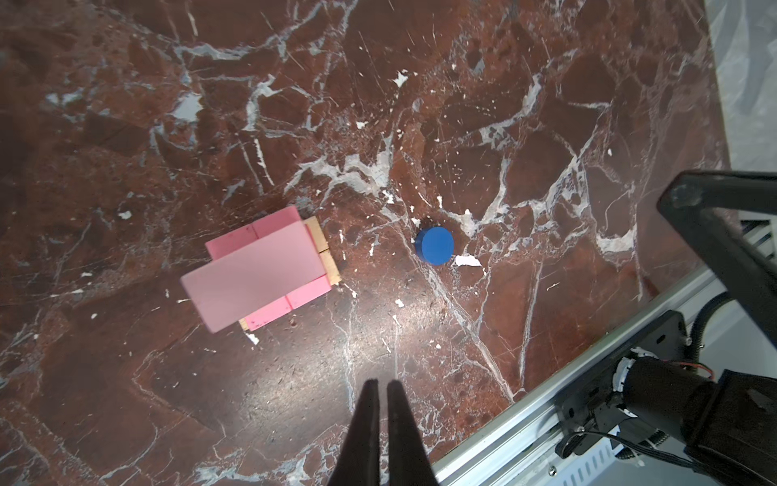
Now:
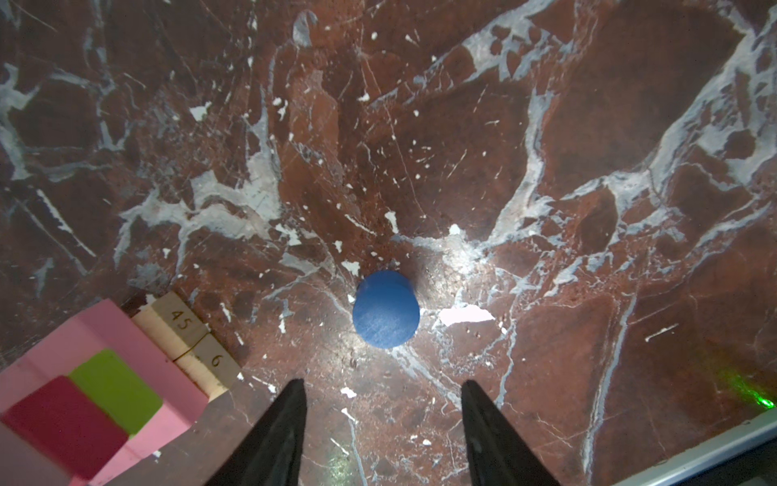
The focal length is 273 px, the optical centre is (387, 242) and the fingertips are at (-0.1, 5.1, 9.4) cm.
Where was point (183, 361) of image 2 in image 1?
[323, 255]
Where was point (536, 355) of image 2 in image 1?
[499, 291]
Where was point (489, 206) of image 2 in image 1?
[483, 203]
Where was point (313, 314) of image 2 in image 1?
[390, 247]
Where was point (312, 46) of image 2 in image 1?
[419, 112]
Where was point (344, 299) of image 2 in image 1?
[409, 240]
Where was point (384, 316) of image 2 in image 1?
[437, 245]
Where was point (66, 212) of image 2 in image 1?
[266, 155]
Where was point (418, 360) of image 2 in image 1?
[441, 285]
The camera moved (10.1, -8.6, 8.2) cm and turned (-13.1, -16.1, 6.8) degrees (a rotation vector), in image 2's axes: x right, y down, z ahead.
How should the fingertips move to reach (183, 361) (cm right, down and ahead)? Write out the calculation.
Match in image 1: (323, 255)
Lens distortion: small
With the camera's turn undone = (323, 255) rotated by (13.1, 16.1, -6.8) degrees = (399, 195)
Shift in x = 399 - 183 = 216 px
Pixels from centre = 399 - 387 = 12 px
Depth = (focal length × move right - pixels from centre × move ahead) / shift = (273 × 10.1 - 12 × 8.2) / 216 = (2757.3 - 98.4) / 216 = 2658.9 / 216 = 12.3 cm
Right of the camera ≈ -9.2 cm
Down from the camera ≈ 5.0 cm
Offset = (right, down, depth) - fingertips = (-9.2, 5.0, 12.3) - (-0.1, 5.1, 9.4) = (-9.1, -0.1, 2.9) cm
Between the fingers? no
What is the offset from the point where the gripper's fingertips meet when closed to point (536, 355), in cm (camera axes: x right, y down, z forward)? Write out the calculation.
Match in image 1: (499, 291)
Lens distortion: small
With the camera's turn undone = (499, 291) rotated by (13.1, 16.1, -6.8) degrees = (604, 210)
Shift in y = 210 - 355 = -145 px
Pixels from centre = 210 - 242 = -32 px
Depth = (focal length × move down - pixels from centre × move ahead) / shift = (273 × (-8.6) - (-32) × 8.2) / (-145) = (-2347.8 - (-262.4)) / (-145) = -2085.4 / (-145) = 14.4 cm
Right of the camera ≈ 7.9 cm
Down from the camera ≈ 5.6 cm
Offset = (right, down, depth) - fingertips = (7.9, 5.6, 14.4) - (-0.1, 5.1, 9.4) = (8.0, 0.5, 5.0) cm
Between the fingers? no
